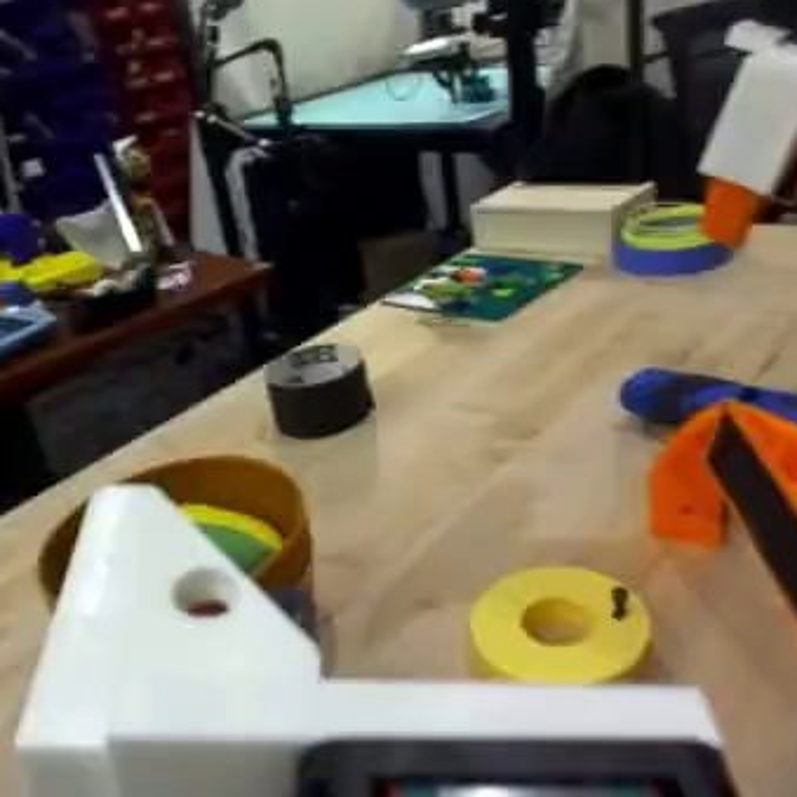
- Could you tell me whether the black tape roll would fit into a gap 190 mm wide? True or false?
- True.
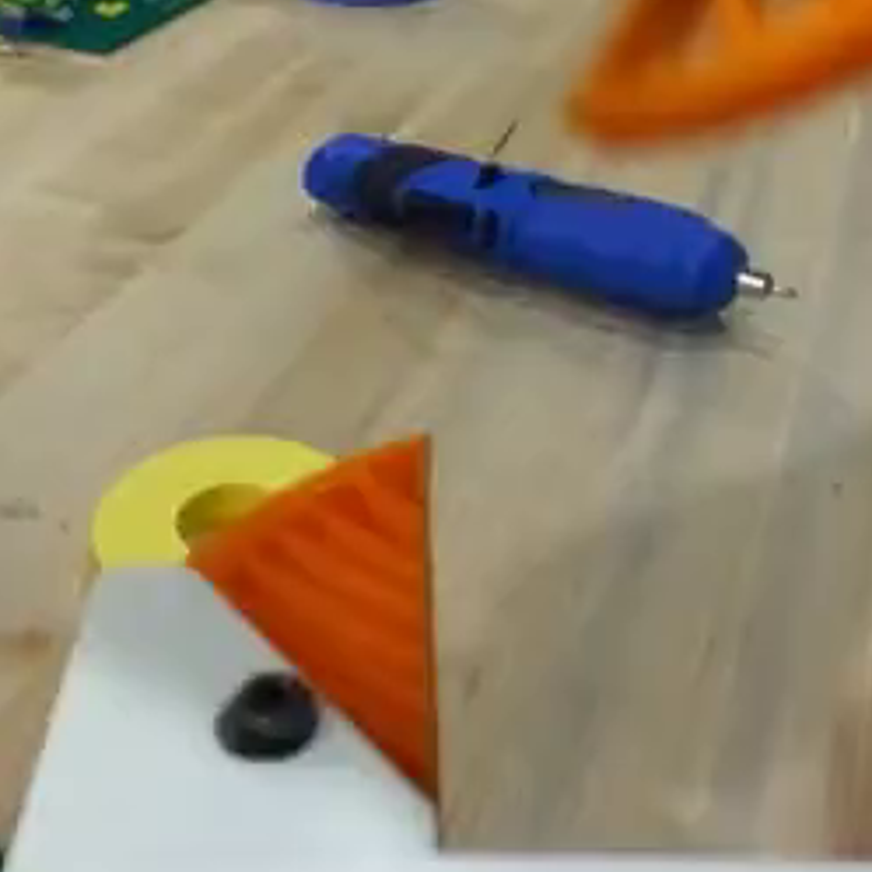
- Could you tell me whether the screwdriver would fit into a gap 29 mm wide? True or false?
- False.
